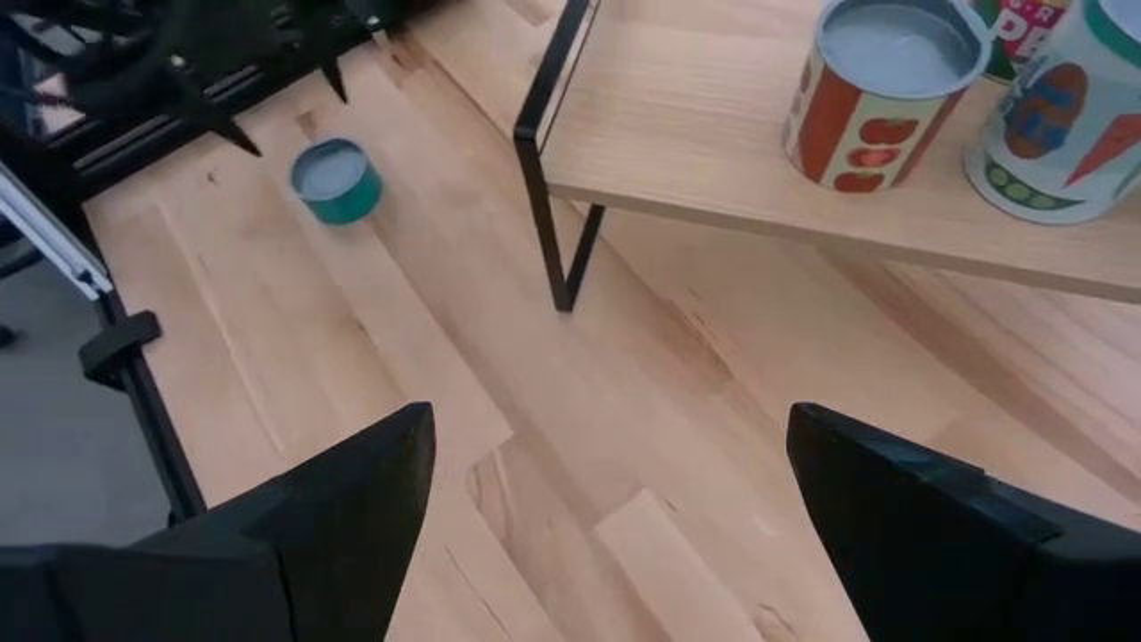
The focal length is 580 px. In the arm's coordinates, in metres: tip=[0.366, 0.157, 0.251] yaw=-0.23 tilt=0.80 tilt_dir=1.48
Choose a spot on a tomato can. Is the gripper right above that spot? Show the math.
Tomato can: at (1011, 36)
Where the gripper would land: (646, 536)
Gap right in the picture ≈ 0.182 m
Gap up in the picture ≈ 0.202 m
Picture right, in the arm's axes = (cos(yaw), sin(yaw)) = (cos(-0.23), sin(-0.23)) = (0.974, -0.228)
Picture up, in the arm's axes = (-sin(yaw), cos(yaw)) = (0.228, 0.974)
Move = gap right × picture right + gap up × picture up = 0.182 × (0.974, -0.228) + 0.202 × (0.228, 0.974) = (0.223, 0.155) m
Target = tip + move = (0.366, 0.157) + (0.223, 0.155) = (0.589, 0.312) m
Distance to move = √(0.223² + 0.155²) = 0.272 m
Lined up (within 0.02 m)? 0.272 ≥ 0.02, so no
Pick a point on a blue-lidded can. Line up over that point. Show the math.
Blue-lidded can: at (334, 179)
Where the gripper would land: (646, 536)
Gap right in the picture ≈ -0.231 m
Gap up in the picture ≈ 0.266 m
Picture right, in the arm's axes = (cos(yaw), sin(yaw)) = (cos(-0.23), sin(-0.23)) = (0.974, -0.228)
Picture up, in the arm's axes = (-sin(yaw), cos(yaw)) = (0.228, 0.974)
Move = gap right × picture right + gap up × picture up = -0.231 × (0.974, -0.228) + 0.266 × (0.228, 0.974) = (-0.164, 0.312) m
Target = tip + move = (0.366, 0.157) + (-0.164, 0.312) = (0.202, 0.469) m
Distance to move = √((-0.164)² + 0.312²) = 0.352 m
Lined up to begin with (within 0.02 m)? 0.352 ≥ 0.02, so no
